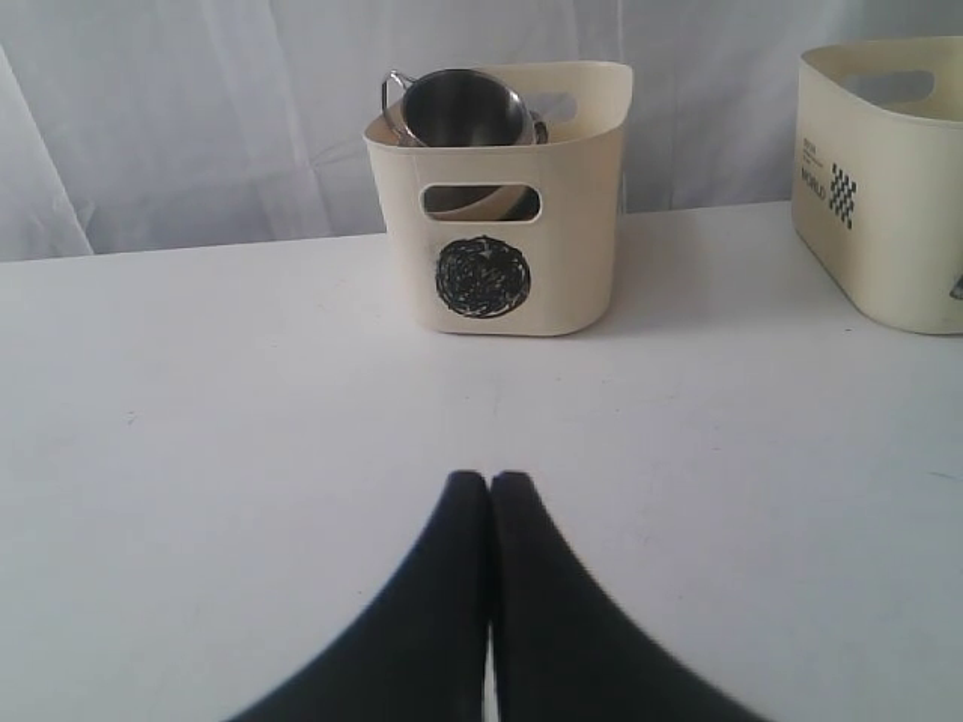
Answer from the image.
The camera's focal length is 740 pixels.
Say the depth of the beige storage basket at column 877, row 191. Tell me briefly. About 18.2 inches.
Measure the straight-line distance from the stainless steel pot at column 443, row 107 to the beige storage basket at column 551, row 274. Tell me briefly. Roughly 5.4 inches in a straight line.
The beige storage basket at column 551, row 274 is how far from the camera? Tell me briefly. About 19.3 inches from the camera.
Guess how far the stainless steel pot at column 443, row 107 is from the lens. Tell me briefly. Around 20.1 inches.
